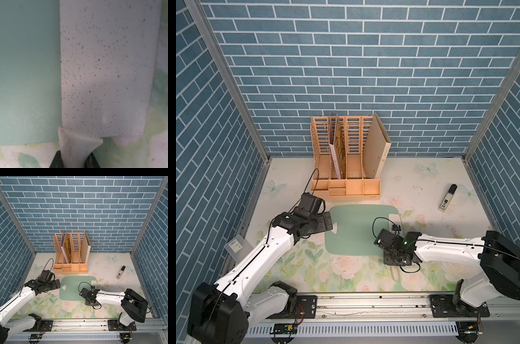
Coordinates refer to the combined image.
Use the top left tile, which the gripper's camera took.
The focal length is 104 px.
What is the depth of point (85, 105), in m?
0.081
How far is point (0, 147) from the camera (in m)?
0.099
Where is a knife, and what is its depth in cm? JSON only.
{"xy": [106, 71], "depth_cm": 7.9}
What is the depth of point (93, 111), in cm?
8.2
